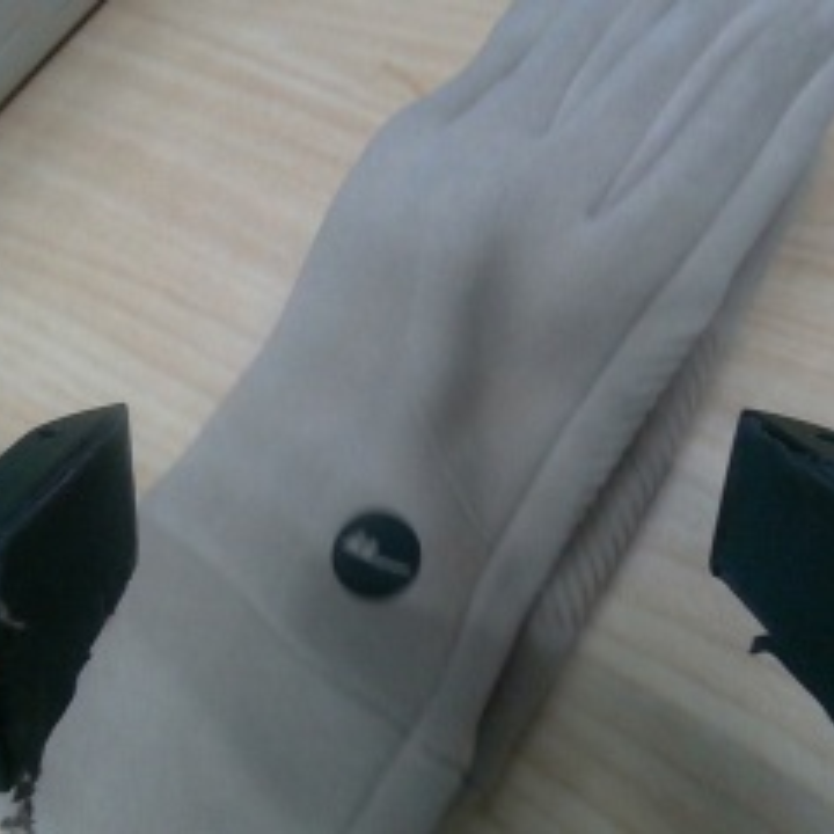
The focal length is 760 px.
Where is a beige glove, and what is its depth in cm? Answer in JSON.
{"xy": [564, 196], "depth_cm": 15.7}
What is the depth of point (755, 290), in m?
0.171
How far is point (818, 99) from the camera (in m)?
0.150
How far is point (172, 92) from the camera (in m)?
0.248
